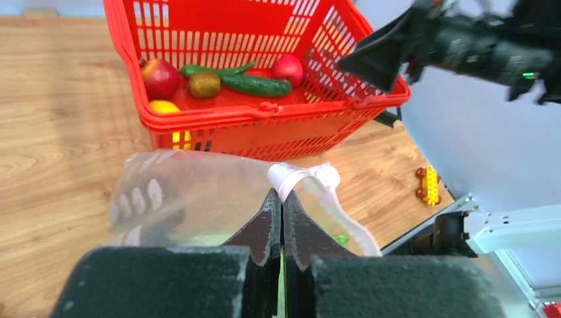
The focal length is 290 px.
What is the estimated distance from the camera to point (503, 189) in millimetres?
745

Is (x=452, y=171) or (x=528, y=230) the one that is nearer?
(x=528, y=230)

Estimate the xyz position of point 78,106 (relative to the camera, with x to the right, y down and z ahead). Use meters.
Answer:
(-0.374, -0.099, 0.510)

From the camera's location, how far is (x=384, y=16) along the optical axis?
87.8 cm

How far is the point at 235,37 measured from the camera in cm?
63.0

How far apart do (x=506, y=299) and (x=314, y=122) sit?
66.7cm

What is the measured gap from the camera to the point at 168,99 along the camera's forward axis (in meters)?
0.564

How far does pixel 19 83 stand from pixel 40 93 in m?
0.035

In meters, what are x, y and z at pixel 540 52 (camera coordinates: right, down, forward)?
(0.250, -0.108, 0.278)

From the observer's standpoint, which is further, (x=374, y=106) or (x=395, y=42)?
(x=374, y=106)

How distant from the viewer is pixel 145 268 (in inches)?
1.29

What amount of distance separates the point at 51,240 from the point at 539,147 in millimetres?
973

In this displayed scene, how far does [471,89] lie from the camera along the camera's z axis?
29.13 inches

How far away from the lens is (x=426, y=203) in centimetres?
73.8

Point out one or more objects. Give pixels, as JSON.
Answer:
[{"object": "pale zipper", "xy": [300, 177]}]

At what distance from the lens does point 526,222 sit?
18.44 inches

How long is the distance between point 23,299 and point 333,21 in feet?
2.296

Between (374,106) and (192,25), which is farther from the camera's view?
(192,25)
